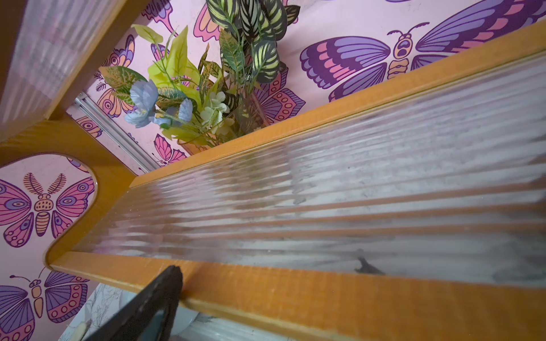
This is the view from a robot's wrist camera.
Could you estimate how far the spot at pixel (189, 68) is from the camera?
326 millimetres

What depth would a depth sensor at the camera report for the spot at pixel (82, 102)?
586 millimetres

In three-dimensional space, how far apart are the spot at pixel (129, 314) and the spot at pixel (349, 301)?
77 millimetres

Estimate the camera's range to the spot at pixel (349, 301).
68 millimetres

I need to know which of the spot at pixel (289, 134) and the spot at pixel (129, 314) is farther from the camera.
the spot at pixel (289, 134)

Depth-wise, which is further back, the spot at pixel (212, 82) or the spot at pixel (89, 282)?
the spot at pixel (89, 282)

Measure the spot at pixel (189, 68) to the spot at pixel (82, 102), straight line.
509 millimetres

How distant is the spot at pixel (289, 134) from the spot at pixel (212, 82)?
219 millimetres

